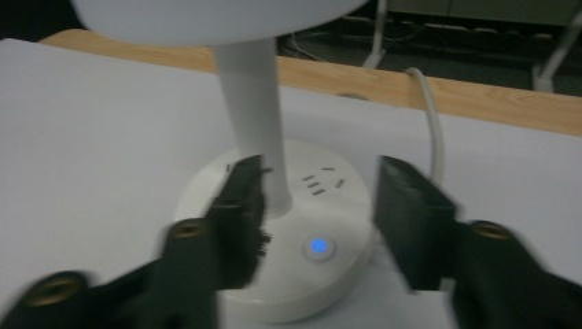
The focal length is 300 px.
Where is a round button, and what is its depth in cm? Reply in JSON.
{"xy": [320, 246], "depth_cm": 15.4}
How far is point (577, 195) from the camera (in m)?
0.20
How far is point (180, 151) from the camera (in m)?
0.26
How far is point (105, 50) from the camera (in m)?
0.46
